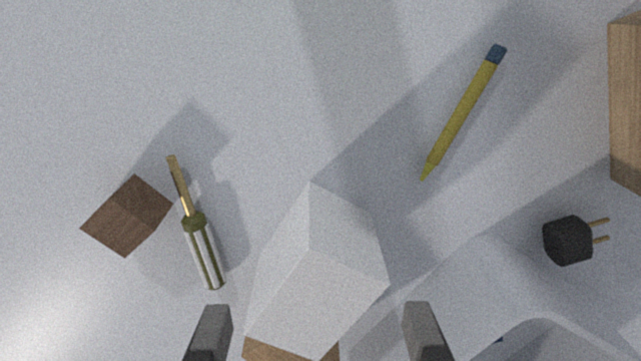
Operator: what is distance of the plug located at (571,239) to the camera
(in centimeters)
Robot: roughly 25.5 cm
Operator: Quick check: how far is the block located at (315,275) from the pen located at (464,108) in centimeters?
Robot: roughly 14.4 cm
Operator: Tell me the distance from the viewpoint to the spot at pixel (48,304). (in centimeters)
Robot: roughly 30.5 cm
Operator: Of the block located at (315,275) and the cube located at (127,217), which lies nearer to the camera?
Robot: the block
